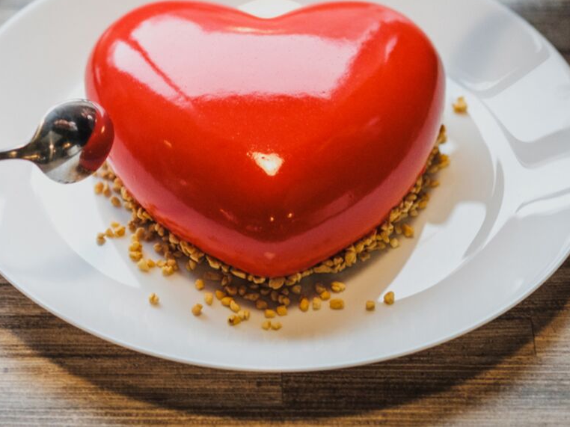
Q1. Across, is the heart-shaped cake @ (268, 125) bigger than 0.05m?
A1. yep

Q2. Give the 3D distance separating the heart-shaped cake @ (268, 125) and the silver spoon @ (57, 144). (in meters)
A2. 0.070

